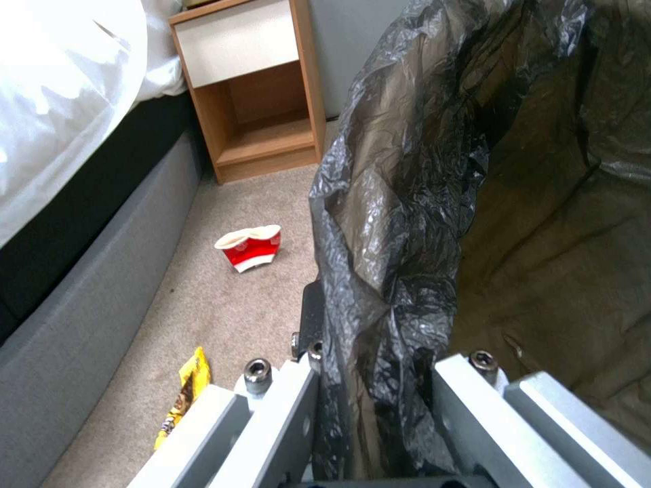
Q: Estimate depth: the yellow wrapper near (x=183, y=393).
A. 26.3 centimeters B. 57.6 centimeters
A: B
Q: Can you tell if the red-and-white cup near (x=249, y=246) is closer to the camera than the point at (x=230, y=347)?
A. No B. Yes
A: A
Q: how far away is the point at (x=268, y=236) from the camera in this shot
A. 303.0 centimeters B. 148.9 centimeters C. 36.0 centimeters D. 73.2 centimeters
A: D
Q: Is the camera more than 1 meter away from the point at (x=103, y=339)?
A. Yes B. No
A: B
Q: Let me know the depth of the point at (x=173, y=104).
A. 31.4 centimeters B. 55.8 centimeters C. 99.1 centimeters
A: C
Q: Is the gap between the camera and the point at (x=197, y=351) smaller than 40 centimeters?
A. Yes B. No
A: B
